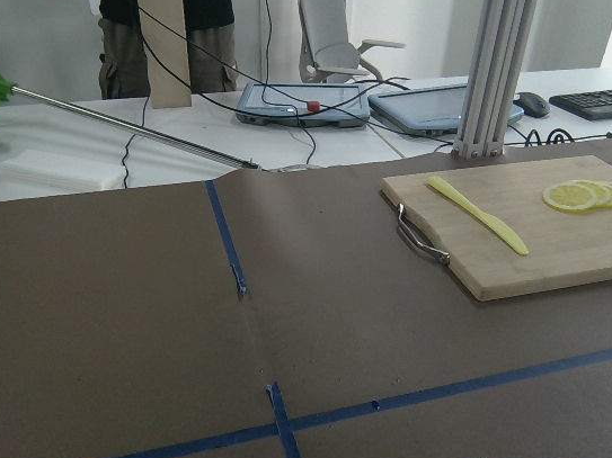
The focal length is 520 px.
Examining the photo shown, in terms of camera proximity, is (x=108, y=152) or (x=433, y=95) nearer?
(x=108, y=152)

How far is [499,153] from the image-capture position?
0.768m

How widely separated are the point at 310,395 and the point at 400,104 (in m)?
0.930

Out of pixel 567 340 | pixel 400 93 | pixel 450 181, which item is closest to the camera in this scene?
pixel 567 340

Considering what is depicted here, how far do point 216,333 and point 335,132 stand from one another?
75.0 centimetres

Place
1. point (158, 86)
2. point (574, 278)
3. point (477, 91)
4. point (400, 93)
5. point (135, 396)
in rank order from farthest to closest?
point (400, 93)
point (158, 86)
point (477, 91)
point (574, 278)
point (135, 396)

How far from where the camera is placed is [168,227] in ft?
1.938

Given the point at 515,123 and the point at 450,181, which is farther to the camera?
the point at 515,123

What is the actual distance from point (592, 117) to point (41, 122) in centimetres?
125.2

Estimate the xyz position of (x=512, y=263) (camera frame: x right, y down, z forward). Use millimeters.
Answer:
(203, 34, 523)

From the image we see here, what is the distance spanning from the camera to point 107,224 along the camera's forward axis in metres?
0.594

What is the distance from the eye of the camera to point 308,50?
2.096 meters

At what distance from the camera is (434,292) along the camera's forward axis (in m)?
0.509

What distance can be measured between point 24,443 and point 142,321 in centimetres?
13.5

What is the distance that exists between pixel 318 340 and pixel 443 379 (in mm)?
105

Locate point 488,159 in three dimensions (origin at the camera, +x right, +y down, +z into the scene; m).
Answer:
(0.259, -0.099, 0.753)

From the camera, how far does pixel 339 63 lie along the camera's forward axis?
7.346 feet

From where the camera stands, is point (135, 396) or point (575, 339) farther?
point (575, 339)

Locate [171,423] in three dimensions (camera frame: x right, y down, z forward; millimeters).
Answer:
(-96, 139, 372)

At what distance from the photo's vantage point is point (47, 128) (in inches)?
43.34

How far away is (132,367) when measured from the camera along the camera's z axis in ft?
1.362

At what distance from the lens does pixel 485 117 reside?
734mm

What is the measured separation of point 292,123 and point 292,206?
0.533 m
